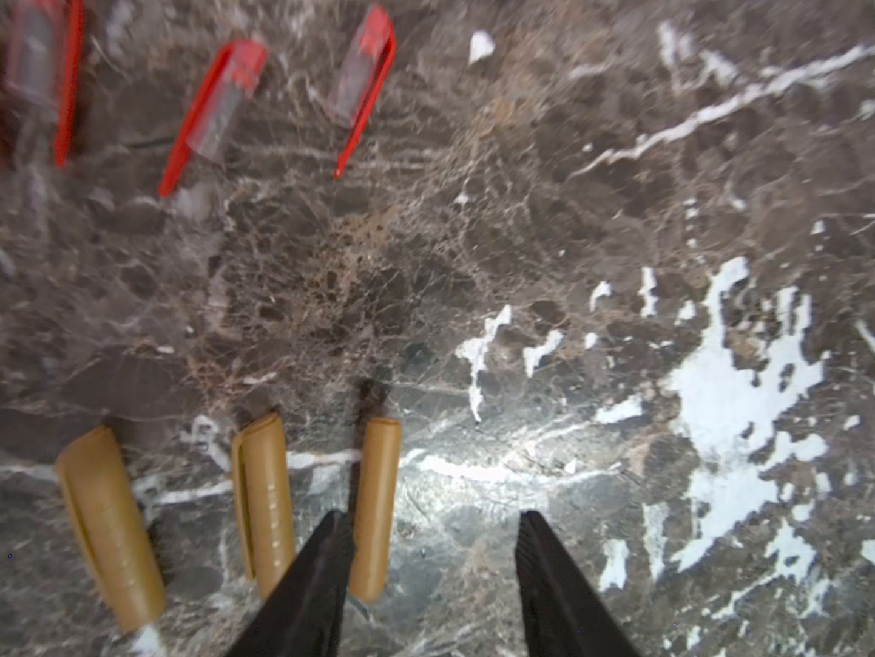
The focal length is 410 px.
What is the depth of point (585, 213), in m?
0.17
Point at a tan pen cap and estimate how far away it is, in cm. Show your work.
Pixel: (91, 472)
Edge pixels: (79, 437), (141, 626)
Span in pixels = √((141 - 79)² + (626 - 437)²) = 199 px
Real span ≈ 5.8 cm
Depth = focal length · real span / span in pixels = 410 · 5.8 / 199 = 11.9 cm
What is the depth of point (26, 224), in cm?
11.8
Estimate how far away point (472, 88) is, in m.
0.15
